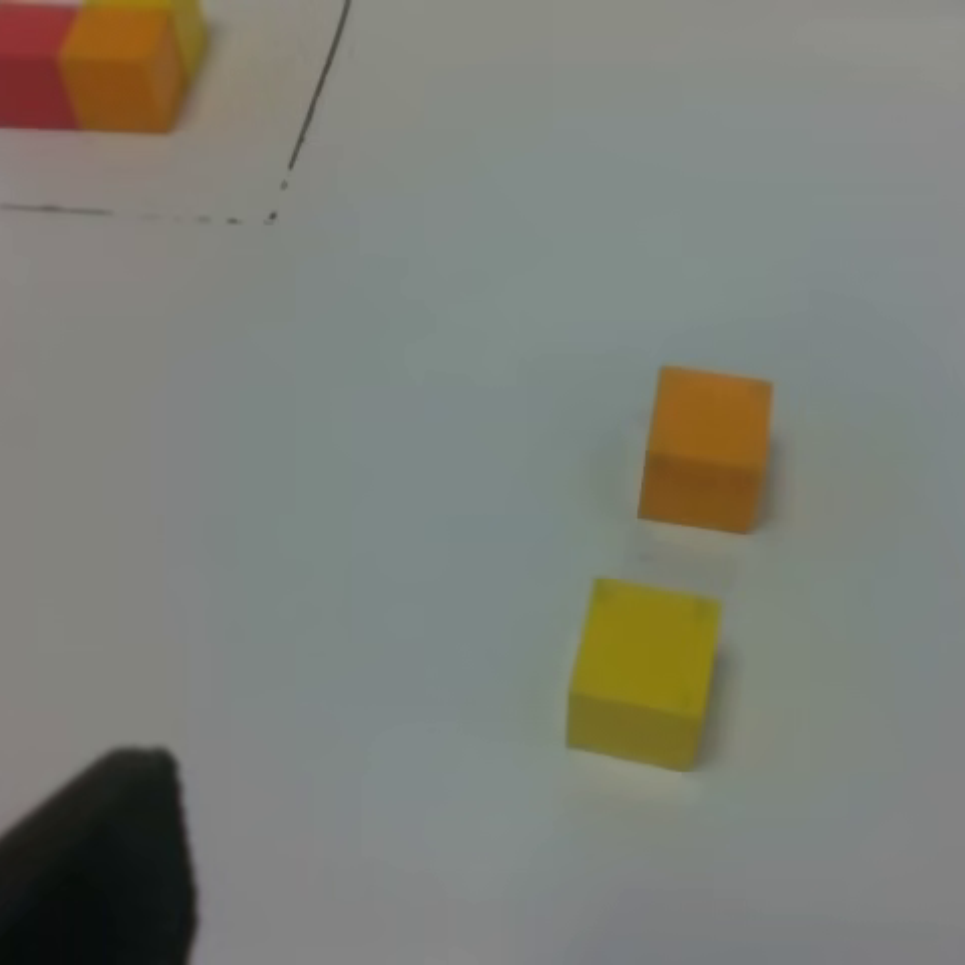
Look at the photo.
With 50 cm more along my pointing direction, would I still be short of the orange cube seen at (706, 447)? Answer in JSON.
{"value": false}
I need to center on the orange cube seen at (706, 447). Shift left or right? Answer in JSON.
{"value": "right"}
